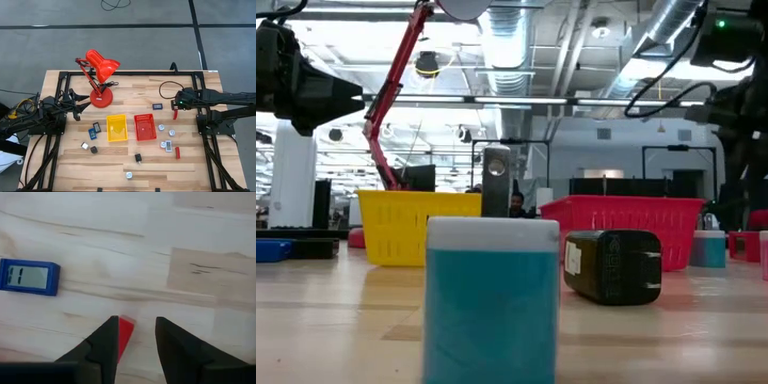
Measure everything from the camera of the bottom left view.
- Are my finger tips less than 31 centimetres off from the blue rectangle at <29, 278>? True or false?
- True
